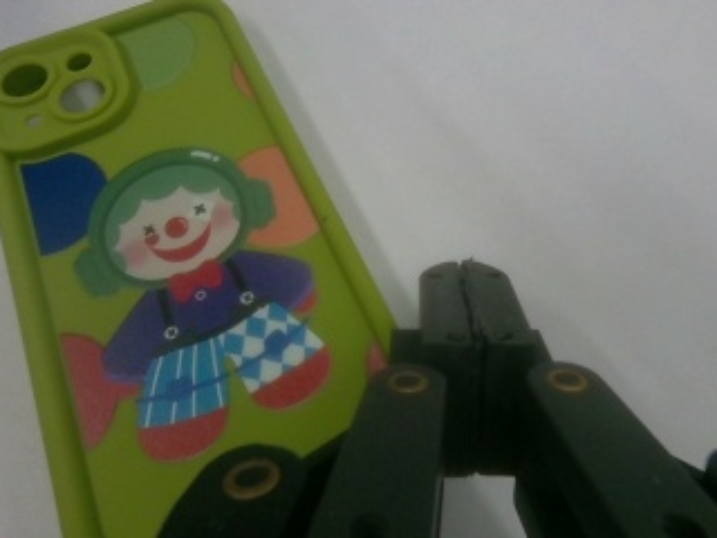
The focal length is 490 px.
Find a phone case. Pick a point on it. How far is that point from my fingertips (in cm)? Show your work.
Where the fingertips would meet: at (454, 297), depth: about 11.2 cm
Phone case: at (207, 323), depth: about 11.0 cm
Forward = object depth - fingertip depth = 11.0 - 11.2 = -0.2 cm
Right of the fingertips: about -5.6 cm
Down from the fingertips: about 0.6 cm
Distance = sqrt(forward^2 + right^2 + down^2) = sqrt((-0.2)^2 + (-5.6)^2 + 0.6^2) = 5.6 cm
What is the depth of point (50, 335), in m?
0.109
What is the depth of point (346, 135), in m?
0.145
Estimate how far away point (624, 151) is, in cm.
14.4
